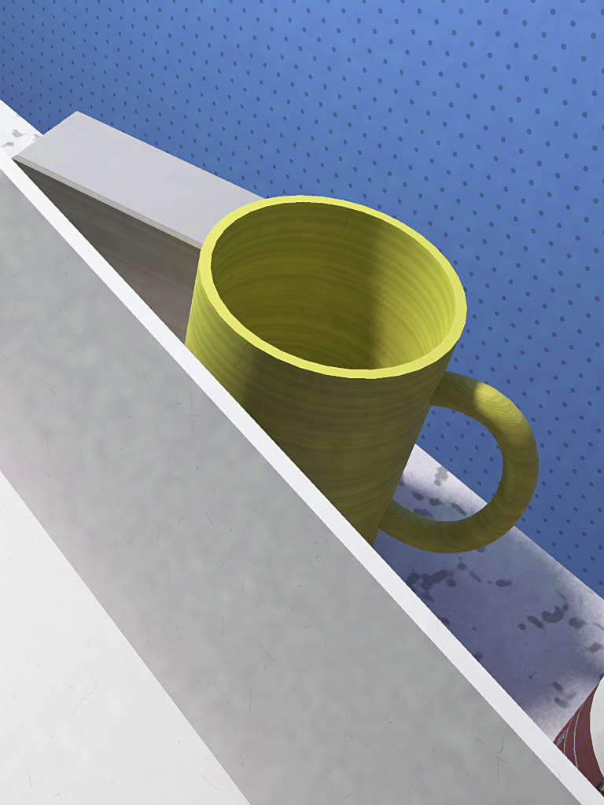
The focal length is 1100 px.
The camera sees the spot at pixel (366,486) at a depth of 308 millimeters.
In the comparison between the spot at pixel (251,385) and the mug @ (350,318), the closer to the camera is the spot at pixel (251,385).
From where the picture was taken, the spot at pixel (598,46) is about 422 millimeters away.
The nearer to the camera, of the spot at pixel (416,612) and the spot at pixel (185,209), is the spot at pixel (416,612).
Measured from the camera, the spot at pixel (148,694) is 309 millimeters away.
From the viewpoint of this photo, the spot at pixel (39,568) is 330 millimeters away.
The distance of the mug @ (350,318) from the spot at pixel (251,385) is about 75 millimeters.
